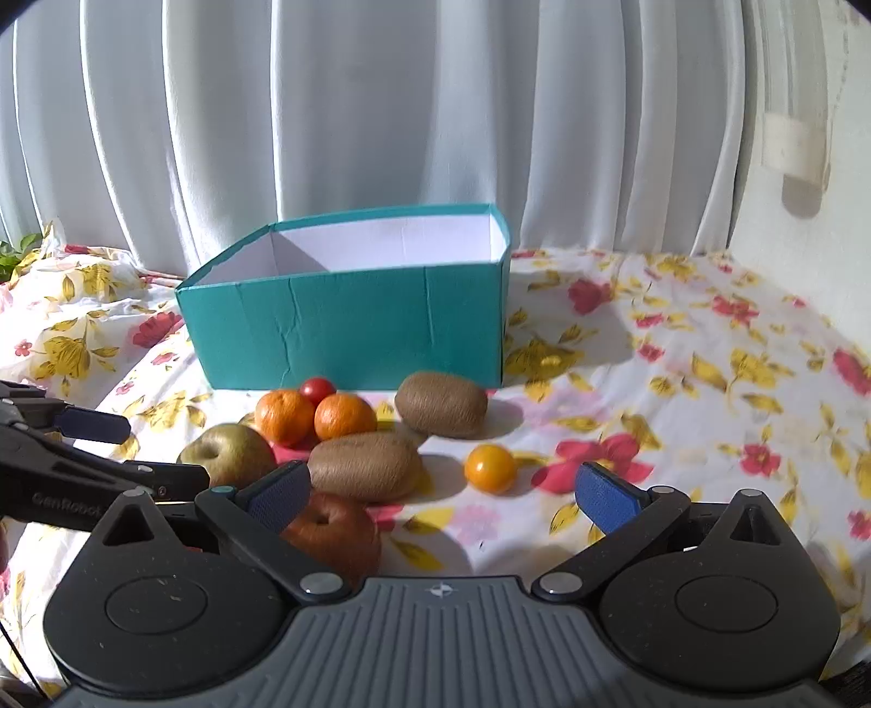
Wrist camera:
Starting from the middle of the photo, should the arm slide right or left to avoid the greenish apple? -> right
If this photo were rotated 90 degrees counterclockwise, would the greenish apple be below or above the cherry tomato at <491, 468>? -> below
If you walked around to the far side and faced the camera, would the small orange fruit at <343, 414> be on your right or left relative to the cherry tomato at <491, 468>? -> right
